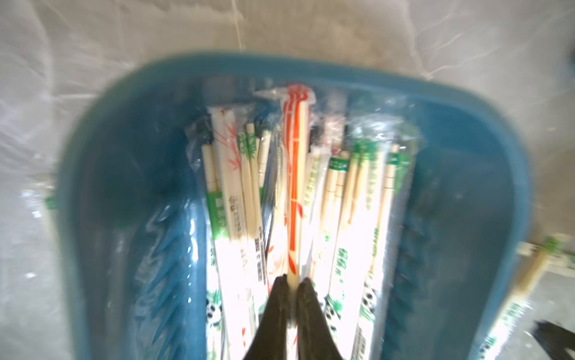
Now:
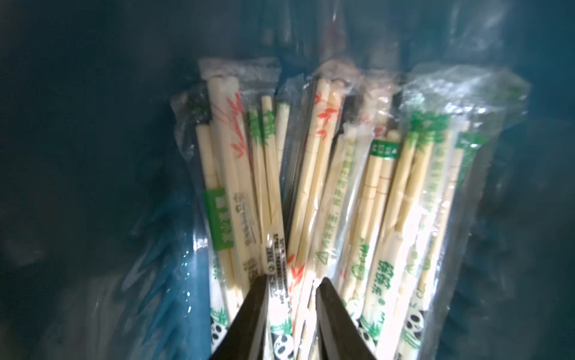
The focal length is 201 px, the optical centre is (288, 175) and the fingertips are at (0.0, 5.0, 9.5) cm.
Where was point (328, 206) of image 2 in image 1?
[300, 206]
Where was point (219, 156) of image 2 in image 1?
[218, 168]
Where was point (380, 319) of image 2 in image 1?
[341, 296]
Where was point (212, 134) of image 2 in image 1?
[213, 152]
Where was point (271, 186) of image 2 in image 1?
[255, 190]
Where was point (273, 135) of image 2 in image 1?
[256, 152]
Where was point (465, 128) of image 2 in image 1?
[394, 150]
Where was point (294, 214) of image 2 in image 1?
[274, 212]
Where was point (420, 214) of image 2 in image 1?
[363, 211]
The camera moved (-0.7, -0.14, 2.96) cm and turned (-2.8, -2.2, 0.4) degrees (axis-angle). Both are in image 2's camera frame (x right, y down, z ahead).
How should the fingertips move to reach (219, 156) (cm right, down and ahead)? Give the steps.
In image 1: (218, 168)
Lens distortion: small
Without the rotation = (218, 168) rotated by (2.8, 2.2, -0.4) degrees = (226, 159)
Parallax in x = 226 - 219 = 7 px, too small to triangulate
Depth by eye ≈ 7.6 cm
Right of the camera = (x - centre x) · depth / focal length = (219 - 288) · 7.6 / 201 = -2.6 cm
Down from the camera = (y - centre y) · depth / focal length = (156 - 175) · 7.6 / 201 = -0.7 cm
From the fingertips = (right, down, depth) - fingertips = (-2.6, -0.7, 7.6) - (0.0, 5.0, 9.5) = (-2.6, -5.7, -1.9) cm
Between the fingers? no
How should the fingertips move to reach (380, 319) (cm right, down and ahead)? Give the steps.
In image 1: (341, 296)
Lens distortion: small
Without the rotation = (341, 296) rotated by (2.8, 2.2, -0.4) degrees = (349, 284)
Parallax in y = 284 - 319 = -35 px
Pixels from centre = 284 - 175 = 109 px
Depth = (focal length · move down - pixels from centre · move ahead) / parallax = (201 · (-0.14) - 109 · 2.96) / (-35) = (-28.14 - 322.64) / (-35) = -350.78 / (-35) = 10.0 cm
Right of the camera ≈ 4.6 cm
Down from the camera ≈ 6.7 cm
From the fingertips = (right, down, depth) - fingertips = (4.6, 6.7, 10.0) - (0.0, 5.0, 9.5) = (4.6, 1.7, 0.5) cm
Between the fingers? maybe
